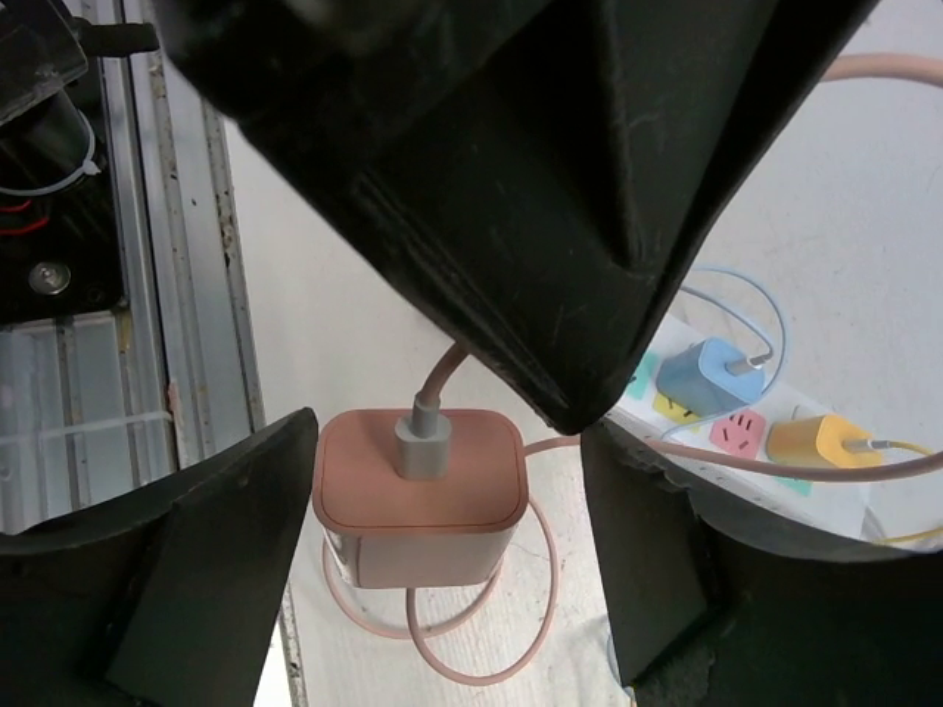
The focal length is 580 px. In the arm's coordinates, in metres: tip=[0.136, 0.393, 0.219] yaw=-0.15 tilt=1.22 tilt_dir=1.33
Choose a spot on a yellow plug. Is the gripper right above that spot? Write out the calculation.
Yellow plug: at (800, 442)
Going straight down, the gripper lands at: (447, 426)
Error right in the picture: about 0.239 m
Error up in the picture: about 0.032 m (measured in the arm's xy plane; from this camera angle, the point appears below the landing spot)
Picture right, in the arm's axes = (cos(yaw), sin(yaw)) = (cos(-0.15), sin(-0.15)) = (0.989, -0.149)
Picture up, in the arm's axes = (-sin(yaw), cos(yaw)) = (0.149, 0.989)
Move = error right * picture right + error up * picture up = 0.239 * (0.989, -0.149) + 0.032 * (0.149, 0.989) = (0.241, -0.004) m
Goal = tip + move = (0.136, 0.393) + (0.241, -0.004) = (0.377, 0.389) m
Length of the move = sqrt(0.241^2 + (-0.004)^2) = 0.241 m
Lined up (within 0.02 m)? 0.241 >= 0.02, so no
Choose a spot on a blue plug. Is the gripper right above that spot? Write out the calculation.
Blue plug: at (709, 379)
Going straight down, the gripper lands at: (447, 426)
Error right in the picture: about 0.171 m
Error up in the picture: about 0.062 m
Picture right, in the arm's axes = (cos(yaw), sin(yaw)) = (cos(-0.15), sin(-0.15)) = (0.989, -0.149)
Picture up, in the arm's axes = (-sin(yaw), cos(yaw)) = (0.149, 0.989)
Move = error right * picture right + error up * picture up = 0.171 * (0.989, -0.149) + 0.062 * (0.149, 0.989) = (0.178, 0.036) m
Goal = tip + move = (0.136, 0.393) + (0.178, 0.036) = (0.314, 0.429) m
Length of the move = sqrt(0.178^2 + 0.036^2) = 0.182 m
Lined up (within 0.02 m)? 0.182 >= 0.02, so no
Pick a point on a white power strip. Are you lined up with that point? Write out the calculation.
White power strip: at (830, 507)
Going straight down, the gripper lands at: (447, 426)
Error right in the picture: about 0.281 m
Error up in the picture: about -0.002 m
Picture right, in the arm's axes = (cos(yaw), sin(yaw)) = (cos(-0.15), sin(-0.15)) = (0.989, -0.149)
Picture up, in the arm's axes = (-sin(yaw), cos(yaw)) = (0.149, 0.989)
Move = error right * picture right + error up * picture up = 0.281 * (0.989, -0.149) + (-0.002) * (0.149, 0.989) = (0.278, -0.044) m
Goal = tip + move = (0.136, 0.393) + (0.278, -0.044) = (0.414, 0.349) m
Length of the move = sqrt(0.278^2 + (-0.044)^2) = 0.281 m
Lined up (within 0.02 m)? 0.281 >= 0.02, so no
